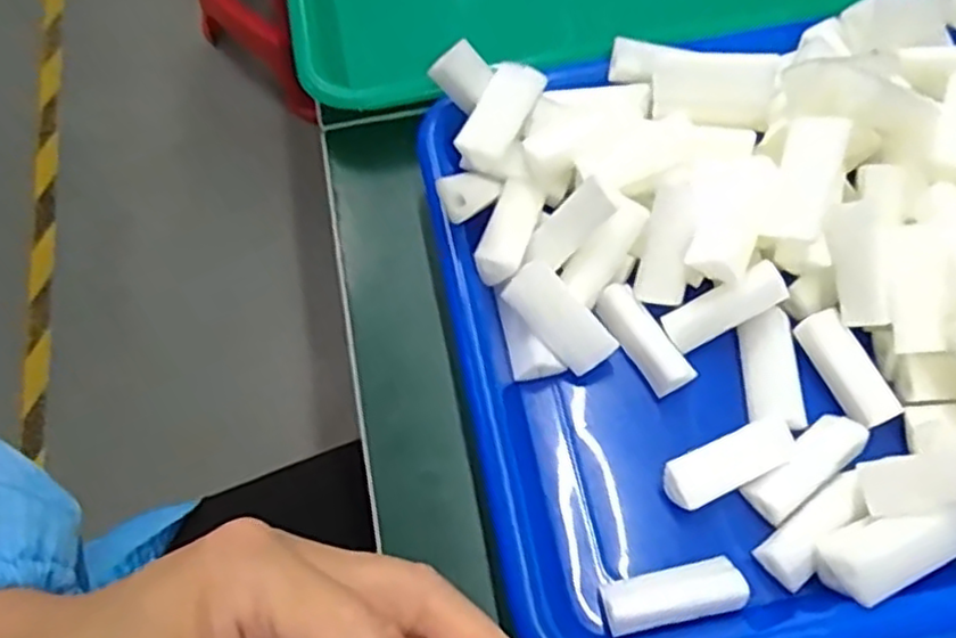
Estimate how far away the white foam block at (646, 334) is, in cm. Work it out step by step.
Opposite edges: (605, 287), (679, 388)
True size ≈ 4.9 cm
Size in pixels = sqrt((679 - 605)^2 + (388 - 287)^2) = 125 px
Focal length ≈ 770 px
Distance from the camera = focal length * true size / size in pixels = 770 * 4.9 / 125 = 30.2 cm
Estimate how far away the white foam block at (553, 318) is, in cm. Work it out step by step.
Opposite edges: (517, 271), (601, 362)
True size ≈ 4.8 cm
Size in pixels = sqrt((601 - 517)^2 + (362 - 271)^2) = 124 px
Distance from the camera = focal length * true size / size in pixels = 770 * 4.8 / 124 = 29.8 cm
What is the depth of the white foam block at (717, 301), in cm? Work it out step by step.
Opposite edges: (669, 338), (781, 276)
True size ≈ 4.9 cm
Size in pixels = sqrt((781 - 669)^2 + (338 - 276)^2) = 128 px
Distance from the camera = focal length * true size / size in pixels = 770 * 4.9 / 128 = 29.5 cm
